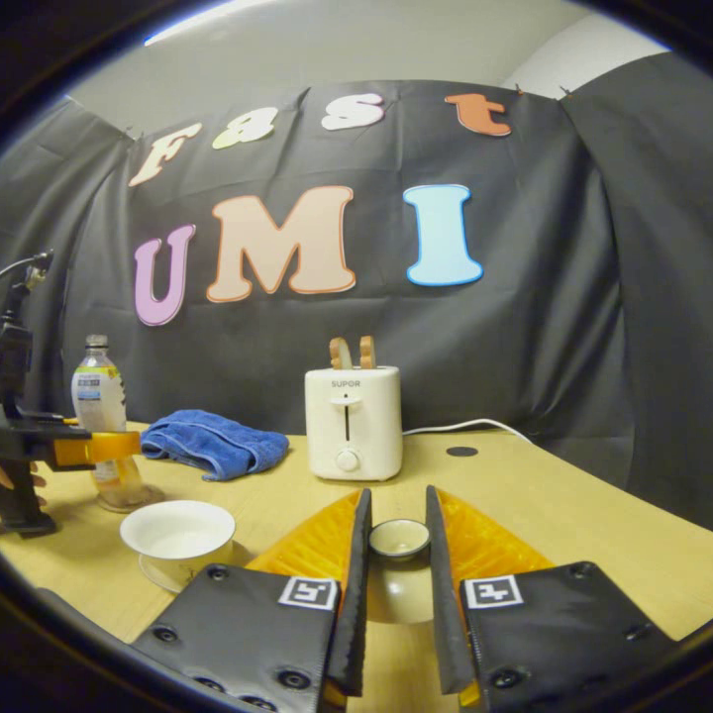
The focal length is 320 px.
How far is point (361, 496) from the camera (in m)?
0.14
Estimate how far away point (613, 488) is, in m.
0.30
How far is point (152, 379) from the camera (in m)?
0.68
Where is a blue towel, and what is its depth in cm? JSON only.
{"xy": [192, 437], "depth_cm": 42.4}
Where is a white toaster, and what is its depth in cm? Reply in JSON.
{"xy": [351, 394], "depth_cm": 42.0}
